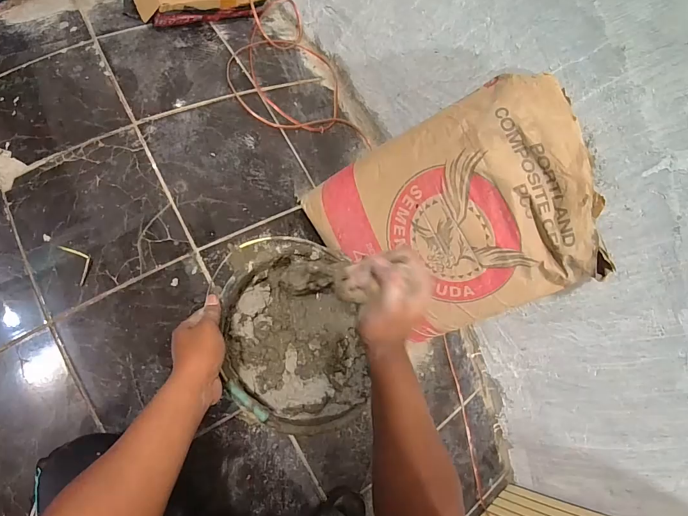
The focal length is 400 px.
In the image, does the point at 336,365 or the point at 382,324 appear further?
the point at 336,365

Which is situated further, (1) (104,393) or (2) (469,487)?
(2) (469,487)

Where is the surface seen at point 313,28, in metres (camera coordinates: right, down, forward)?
(-0.049, -0.641, 0.968)

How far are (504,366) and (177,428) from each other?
2.756 ft

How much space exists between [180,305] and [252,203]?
0.855 feet

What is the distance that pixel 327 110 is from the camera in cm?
96.5

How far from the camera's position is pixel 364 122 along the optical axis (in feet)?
3.236

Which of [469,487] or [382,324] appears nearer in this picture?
[382,324]

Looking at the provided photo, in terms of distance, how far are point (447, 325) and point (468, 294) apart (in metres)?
0.102

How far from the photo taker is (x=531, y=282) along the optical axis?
23.96 inches

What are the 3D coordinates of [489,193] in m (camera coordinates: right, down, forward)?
(0.221, -0.098, 0.559)

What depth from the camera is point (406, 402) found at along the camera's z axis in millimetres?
414

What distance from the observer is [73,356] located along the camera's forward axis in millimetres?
554

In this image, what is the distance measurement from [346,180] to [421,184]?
0.162 m

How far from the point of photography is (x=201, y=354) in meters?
0.400

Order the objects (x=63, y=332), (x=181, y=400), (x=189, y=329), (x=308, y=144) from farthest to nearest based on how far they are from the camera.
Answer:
(x=308, y=144) → (x=63, y=332) → (x=189, y=329) → (x=181, y=400)

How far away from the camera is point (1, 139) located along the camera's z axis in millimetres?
559

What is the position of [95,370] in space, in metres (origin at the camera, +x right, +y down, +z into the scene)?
(-0.428, 0.193, 0.568)

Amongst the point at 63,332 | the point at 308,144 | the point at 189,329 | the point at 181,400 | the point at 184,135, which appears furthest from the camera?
the point at 308,144

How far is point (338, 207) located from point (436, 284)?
0.230m

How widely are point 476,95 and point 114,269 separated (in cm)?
70.1

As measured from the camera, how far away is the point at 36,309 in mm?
538

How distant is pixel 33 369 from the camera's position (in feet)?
1.668
